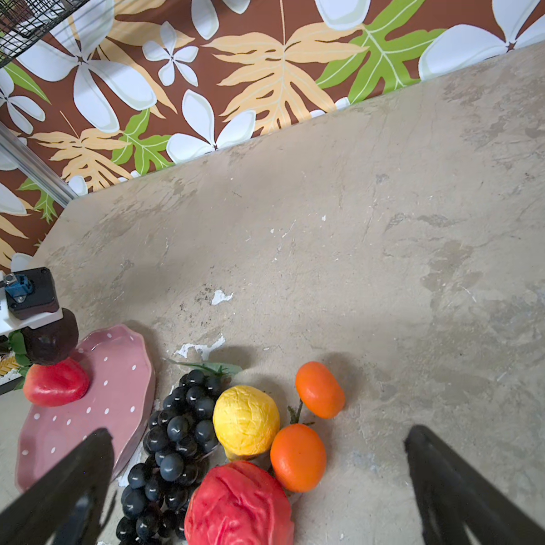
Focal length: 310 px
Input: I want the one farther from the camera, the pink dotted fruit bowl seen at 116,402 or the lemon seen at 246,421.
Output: pink dotted fruit bowl
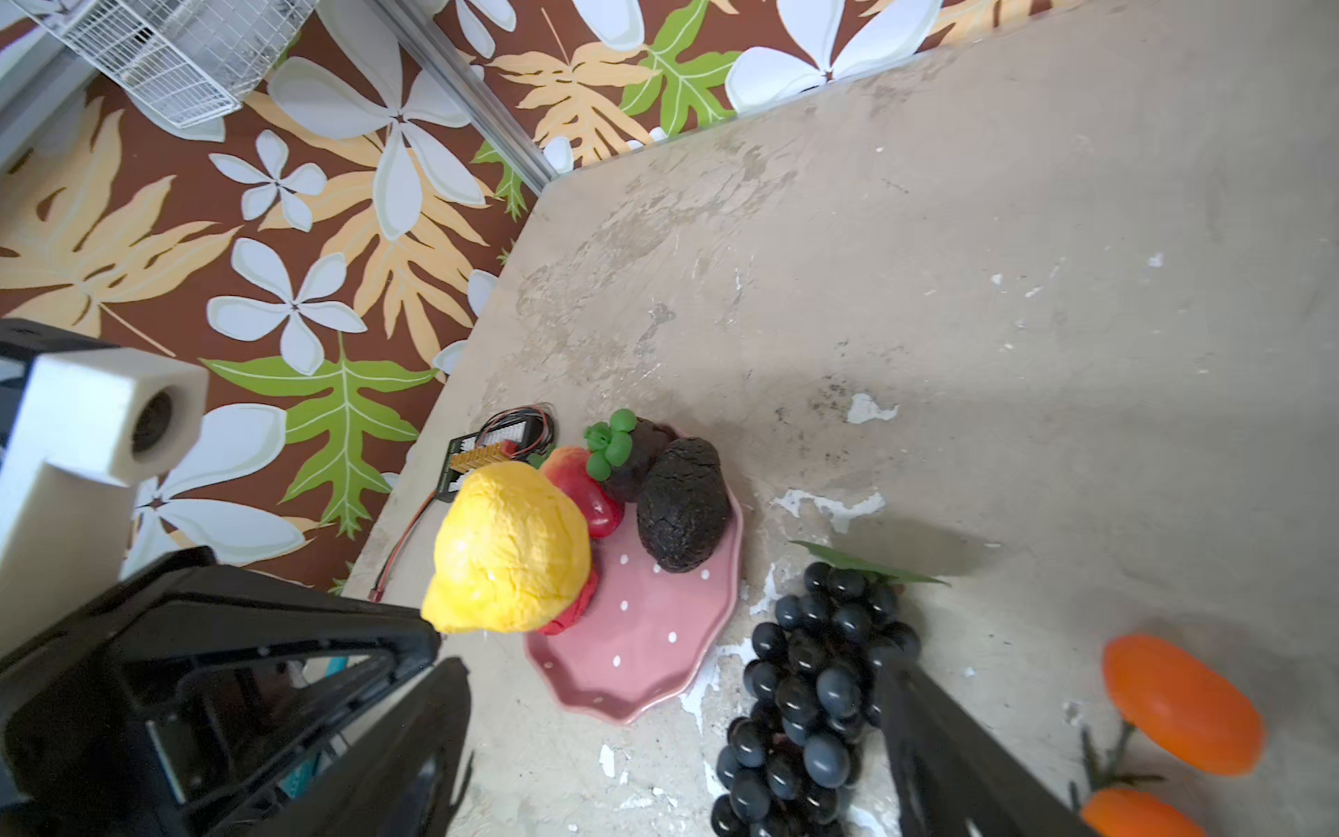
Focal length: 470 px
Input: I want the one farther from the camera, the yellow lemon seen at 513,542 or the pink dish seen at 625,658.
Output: pink dish
